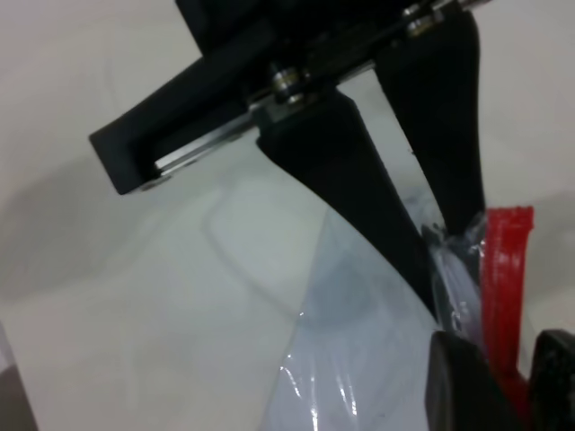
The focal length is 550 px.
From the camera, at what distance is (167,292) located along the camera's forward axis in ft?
1.234

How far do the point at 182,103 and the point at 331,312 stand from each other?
0.204 metres

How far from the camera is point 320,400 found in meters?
0.306

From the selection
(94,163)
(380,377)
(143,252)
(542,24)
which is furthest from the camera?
(94,163)

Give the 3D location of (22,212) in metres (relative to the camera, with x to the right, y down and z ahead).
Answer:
(-0.220, -0.007, 0.467)

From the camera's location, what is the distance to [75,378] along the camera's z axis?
37.6 centimetres

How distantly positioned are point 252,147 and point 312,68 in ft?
0.852

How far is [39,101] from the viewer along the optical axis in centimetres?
52.3

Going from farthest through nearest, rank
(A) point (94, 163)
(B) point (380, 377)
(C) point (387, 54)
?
(A) point (94, 163) > (B) point (380, 377) > (C) point (387, 54)

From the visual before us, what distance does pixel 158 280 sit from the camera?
383 mm

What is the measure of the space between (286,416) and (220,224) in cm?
13.8

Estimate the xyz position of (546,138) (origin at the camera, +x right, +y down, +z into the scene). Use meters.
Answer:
(0.153, -0.047, 0.319)

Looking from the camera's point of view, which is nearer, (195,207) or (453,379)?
(453,379)

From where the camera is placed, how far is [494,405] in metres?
0.093

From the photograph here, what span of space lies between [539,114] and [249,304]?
0.689ft

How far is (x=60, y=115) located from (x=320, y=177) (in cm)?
41.9

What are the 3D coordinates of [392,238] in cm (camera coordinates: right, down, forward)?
(3.2, 0.5, 16.1)

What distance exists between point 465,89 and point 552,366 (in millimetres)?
74

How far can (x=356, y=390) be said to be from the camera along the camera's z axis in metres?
0.301

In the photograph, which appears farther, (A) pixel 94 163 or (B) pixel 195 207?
(A) pixel 94 163

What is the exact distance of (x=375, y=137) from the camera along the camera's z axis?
363 mm

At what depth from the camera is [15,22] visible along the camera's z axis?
1.959ft

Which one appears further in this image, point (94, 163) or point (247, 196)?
point (94, 163)
